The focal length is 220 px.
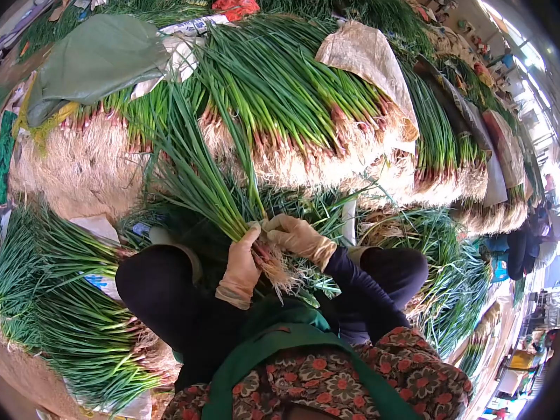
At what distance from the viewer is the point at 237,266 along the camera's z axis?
0.371m

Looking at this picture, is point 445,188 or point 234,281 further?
point 445,188

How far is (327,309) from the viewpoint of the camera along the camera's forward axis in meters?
0.462

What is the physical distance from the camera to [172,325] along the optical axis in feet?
1.094

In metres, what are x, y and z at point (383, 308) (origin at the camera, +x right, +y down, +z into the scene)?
(0.198, 0.184, 0.341)

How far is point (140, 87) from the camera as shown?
42.4 centimetres

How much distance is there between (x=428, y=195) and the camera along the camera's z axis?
67.8cm

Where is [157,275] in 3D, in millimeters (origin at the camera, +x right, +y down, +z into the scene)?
(-223, 121, 335)

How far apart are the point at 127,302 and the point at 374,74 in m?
0.807

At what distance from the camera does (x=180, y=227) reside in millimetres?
608

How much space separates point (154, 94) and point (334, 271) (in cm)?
61.7

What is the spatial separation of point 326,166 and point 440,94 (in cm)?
78.4

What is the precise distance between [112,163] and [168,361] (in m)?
0.611

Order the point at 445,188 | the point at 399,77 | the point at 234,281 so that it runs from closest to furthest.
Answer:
the point at 234,281
the point at 399,77
the point at 445,188

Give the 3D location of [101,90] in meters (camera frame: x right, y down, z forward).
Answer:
(-0.392, -0.270, 0.296)

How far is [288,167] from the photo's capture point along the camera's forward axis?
0.504 m

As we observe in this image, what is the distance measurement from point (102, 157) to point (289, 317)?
0.588 m

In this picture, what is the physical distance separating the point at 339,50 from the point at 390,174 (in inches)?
16.28

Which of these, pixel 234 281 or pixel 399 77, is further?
pixel 399 77

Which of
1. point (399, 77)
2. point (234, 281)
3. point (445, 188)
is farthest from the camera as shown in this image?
point (445, 188)

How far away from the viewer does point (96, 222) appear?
0.557 meters

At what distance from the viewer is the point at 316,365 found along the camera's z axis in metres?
0.229
